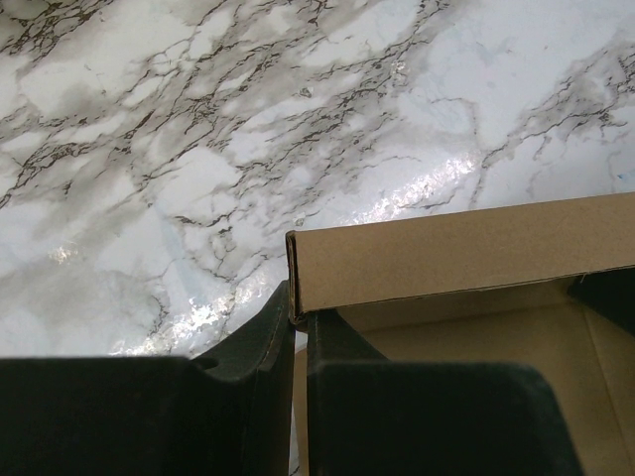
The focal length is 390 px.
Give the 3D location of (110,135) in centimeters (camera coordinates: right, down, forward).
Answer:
(-11.0, -5.6, 20.2)

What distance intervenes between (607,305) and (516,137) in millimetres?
94

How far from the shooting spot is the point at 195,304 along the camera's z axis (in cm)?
18.9

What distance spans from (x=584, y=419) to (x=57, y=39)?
12.85 inches

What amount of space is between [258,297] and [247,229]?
0.113 feet

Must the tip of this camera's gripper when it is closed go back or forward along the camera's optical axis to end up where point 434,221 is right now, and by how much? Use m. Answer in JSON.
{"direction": "back", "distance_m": 0.038}

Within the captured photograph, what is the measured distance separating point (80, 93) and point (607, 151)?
0.280 metres

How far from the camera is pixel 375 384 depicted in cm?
3.3

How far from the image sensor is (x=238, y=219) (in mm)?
195

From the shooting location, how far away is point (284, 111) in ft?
0.668

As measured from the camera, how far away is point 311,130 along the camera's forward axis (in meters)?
0.202

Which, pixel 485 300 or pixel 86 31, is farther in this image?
pixel 86 31

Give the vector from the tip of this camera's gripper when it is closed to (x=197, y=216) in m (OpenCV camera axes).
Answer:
(-0.055, -0.032, 0.046)

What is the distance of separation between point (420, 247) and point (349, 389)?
80mm

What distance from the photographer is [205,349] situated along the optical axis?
0.185 meters

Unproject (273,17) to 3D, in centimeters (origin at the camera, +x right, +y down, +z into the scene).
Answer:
(-2.6, -12.4, 21.2)

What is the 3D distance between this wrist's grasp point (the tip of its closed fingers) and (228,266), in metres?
0.058

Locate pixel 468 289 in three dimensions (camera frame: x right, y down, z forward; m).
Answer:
(0.040, 0.012, 0.104)

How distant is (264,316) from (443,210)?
124 millimetres

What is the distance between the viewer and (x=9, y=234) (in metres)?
0.194

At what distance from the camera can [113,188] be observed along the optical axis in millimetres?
197

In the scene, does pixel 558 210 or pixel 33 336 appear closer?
pixel 558 210

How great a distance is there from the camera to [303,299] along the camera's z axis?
105 mm

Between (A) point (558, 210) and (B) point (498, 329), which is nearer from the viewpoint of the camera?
(A) point (558, 210)

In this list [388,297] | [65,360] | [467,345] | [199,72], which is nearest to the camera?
[65,360]

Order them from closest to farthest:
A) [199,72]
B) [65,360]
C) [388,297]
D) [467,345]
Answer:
[65,360], [388,297], [467,345], [199,72]

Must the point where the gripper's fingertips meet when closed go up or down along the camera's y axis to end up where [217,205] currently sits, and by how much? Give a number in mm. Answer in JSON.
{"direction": "up", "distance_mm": 37}
